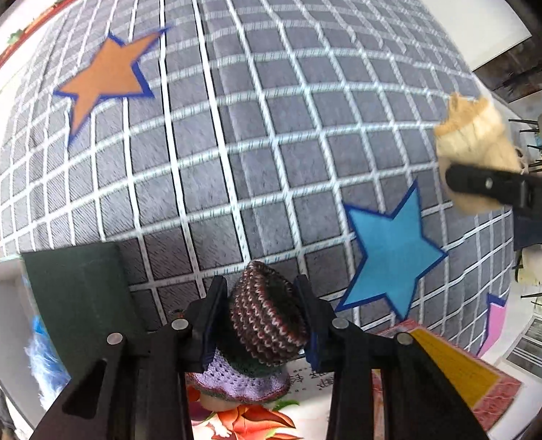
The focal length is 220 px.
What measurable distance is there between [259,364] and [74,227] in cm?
18.7

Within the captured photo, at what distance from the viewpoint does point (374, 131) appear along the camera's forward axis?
166 mm

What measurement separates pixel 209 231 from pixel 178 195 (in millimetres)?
36

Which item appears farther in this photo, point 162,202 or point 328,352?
point 162,202

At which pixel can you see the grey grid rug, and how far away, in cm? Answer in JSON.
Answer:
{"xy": [265, 124], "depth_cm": 15.6}

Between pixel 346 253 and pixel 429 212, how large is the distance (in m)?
0.099

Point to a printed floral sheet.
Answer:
[257,424]

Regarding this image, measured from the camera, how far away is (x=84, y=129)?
138 mm

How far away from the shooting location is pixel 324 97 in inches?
6.36

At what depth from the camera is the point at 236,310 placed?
8.5 centimetres

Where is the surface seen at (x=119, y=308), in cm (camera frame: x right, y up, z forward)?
(-10.5, -6.1, 12.0)

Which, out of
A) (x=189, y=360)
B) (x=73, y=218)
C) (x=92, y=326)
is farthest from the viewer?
(x=73, y=218)

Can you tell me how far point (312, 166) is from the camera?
0.160 metres

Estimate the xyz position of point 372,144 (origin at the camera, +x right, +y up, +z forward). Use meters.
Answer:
(0.086, 0.063, 0.166)

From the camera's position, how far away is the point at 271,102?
15.7 cm

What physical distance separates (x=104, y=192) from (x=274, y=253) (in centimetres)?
14.6

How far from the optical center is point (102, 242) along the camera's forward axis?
125mm

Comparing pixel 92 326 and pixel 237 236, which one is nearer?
pixel 92 326

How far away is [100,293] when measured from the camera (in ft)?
0.337

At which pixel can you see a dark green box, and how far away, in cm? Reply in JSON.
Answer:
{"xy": [76, 294], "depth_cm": 8.0}
